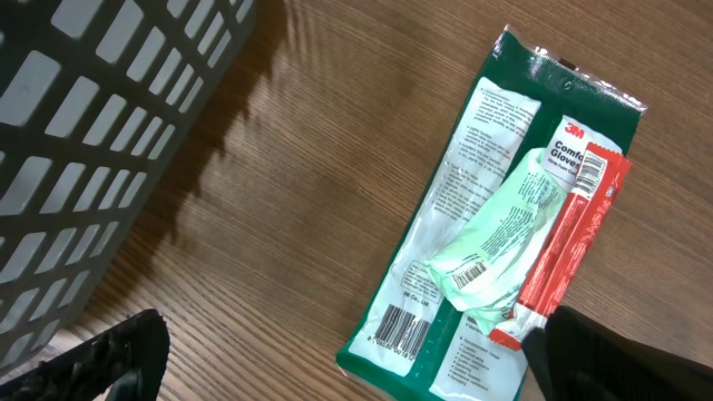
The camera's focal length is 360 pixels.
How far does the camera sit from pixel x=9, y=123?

It's 0.133 m away.

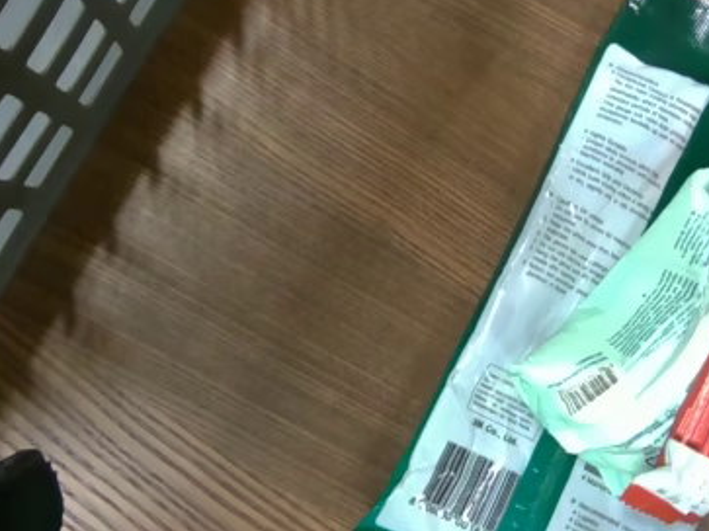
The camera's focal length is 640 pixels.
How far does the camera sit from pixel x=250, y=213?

It's 0.292 m away.

